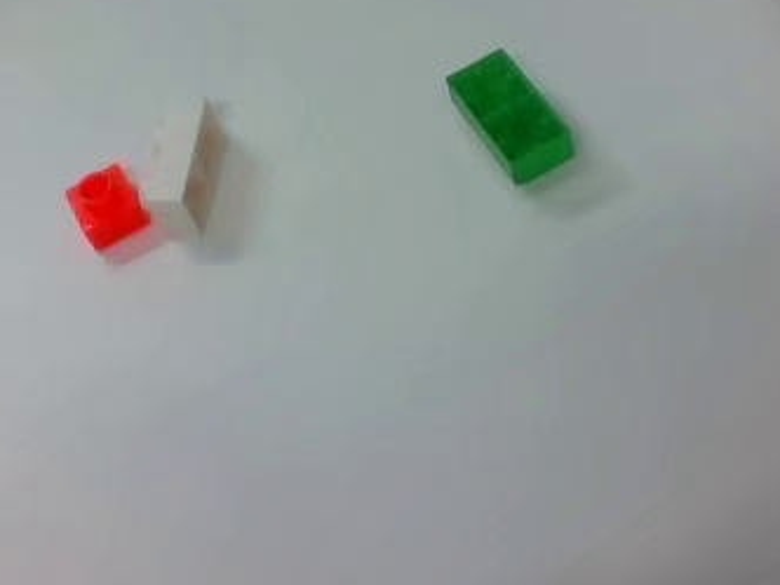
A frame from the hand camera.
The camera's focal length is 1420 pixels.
Can you estimate how wide the green block at [529, 139] actually is? In millimeters, please.
16mm
Need the green block at [529, 139]'s length. In millimeters, please.
31mm
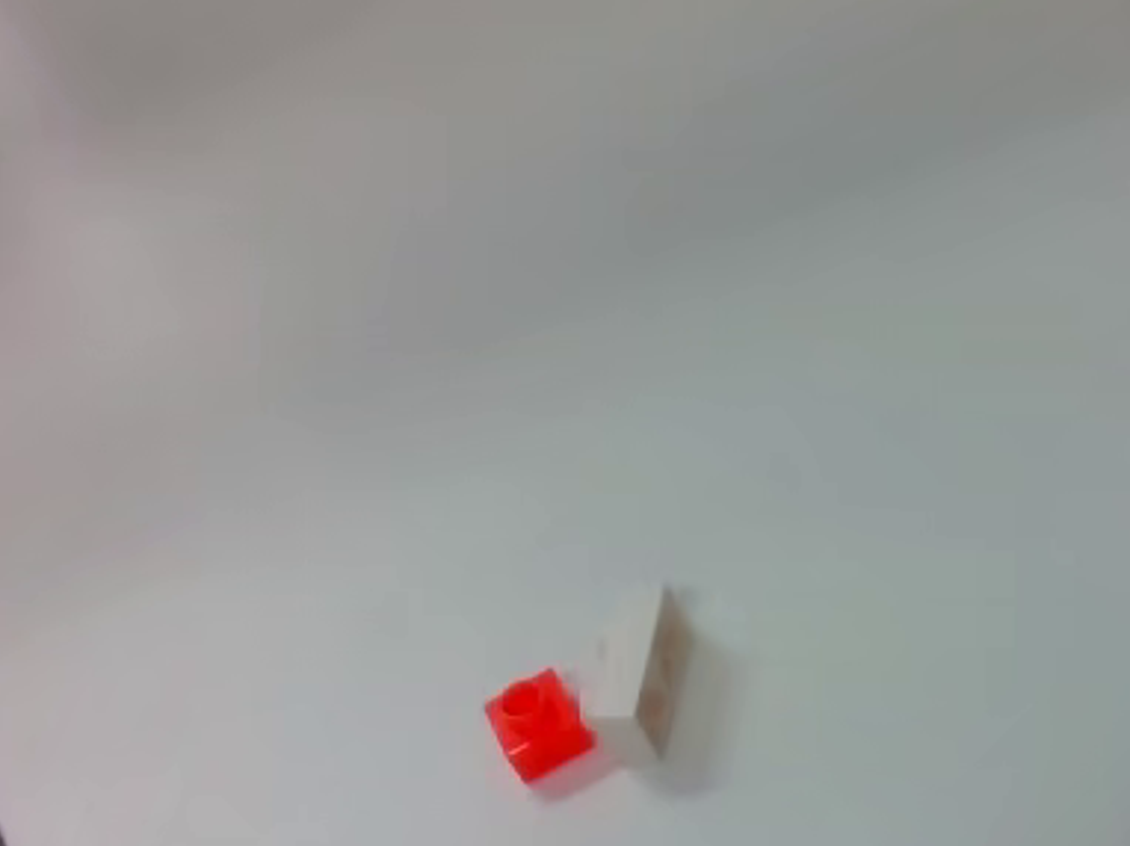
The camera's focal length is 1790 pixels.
Can you estimate how wide the red block at [536, 723] actually is? In millimeters, please.
16mm
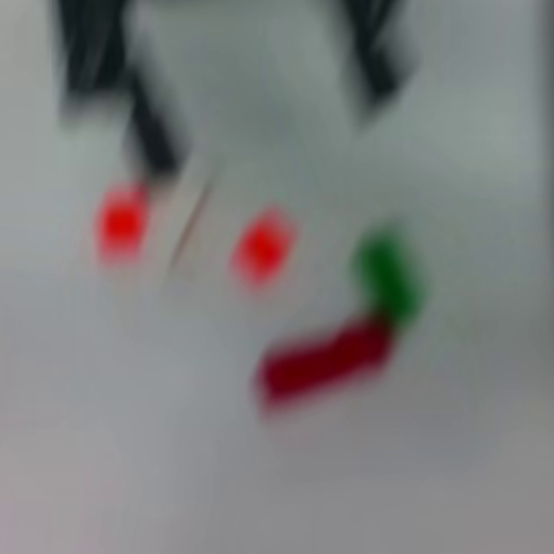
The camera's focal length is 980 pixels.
Can you estimate how wide the dark red block at [299, 369] actually is? In millimeters, please.
18mm
